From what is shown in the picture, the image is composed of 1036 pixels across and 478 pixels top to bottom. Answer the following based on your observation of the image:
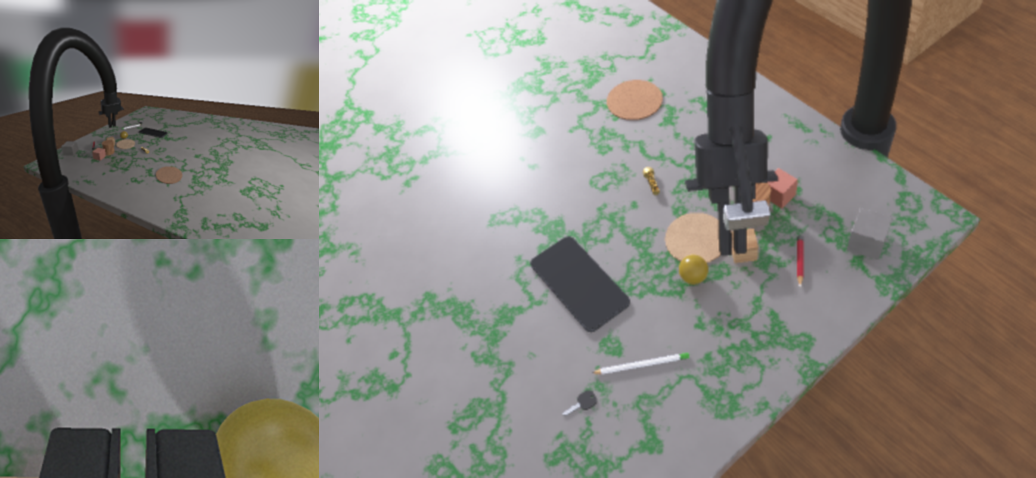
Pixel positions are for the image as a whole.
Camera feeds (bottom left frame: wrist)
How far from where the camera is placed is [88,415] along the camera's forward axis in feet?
0.62

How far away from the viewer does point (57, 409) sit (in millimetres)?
187

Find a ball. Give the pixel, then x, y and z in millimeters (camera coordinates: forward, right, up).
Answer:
[278, 463], at (155, 36, -32)

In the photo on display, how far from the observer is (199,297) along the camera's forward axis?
0.620 ft

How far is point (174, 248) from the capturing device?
0.610 feet

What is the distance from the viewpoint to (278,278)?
0.19 metres
